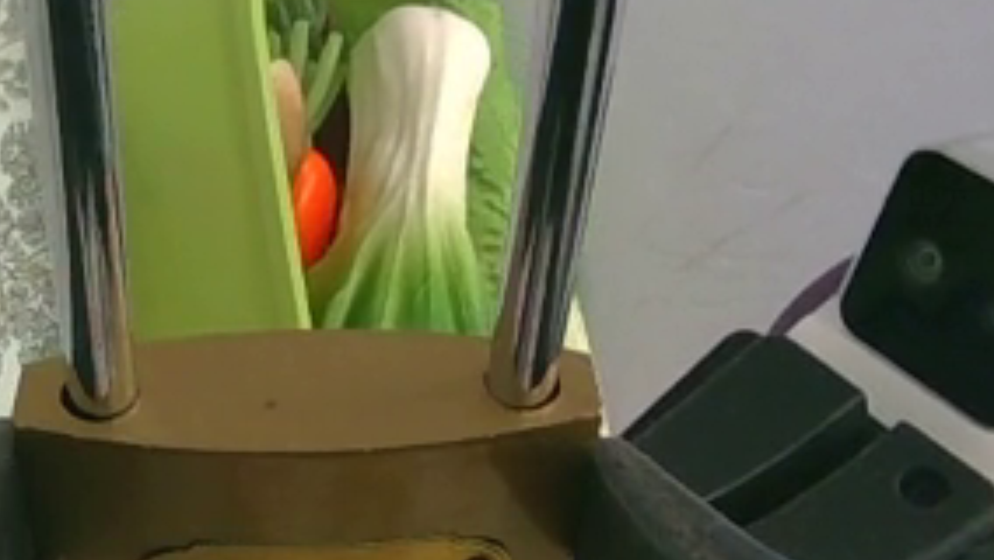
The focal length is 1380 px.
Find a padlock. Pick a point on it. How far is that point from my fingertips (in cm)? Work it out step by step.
Where the fingertips would meet: pixel (310, 466), depth ≈ 14.9 cm
Padlock: pixel (285, 516), depth ≈ 13.0 cm
Ahead = object depth - fingertip depth = 13.0 - 14.9 = -1.9 cm
Right of the fingertips ≈ -0.2 cm
Down from the fingertips ≈ 0.2 cm
Distance = √(ahead² + right² + down²) = √((-1.9)² + (-0.2)² + 0.2²) = 1.9 cm
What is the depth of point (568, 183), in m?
0.115
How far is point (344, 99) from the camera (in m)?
0.549
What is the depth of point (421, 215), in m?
0.502
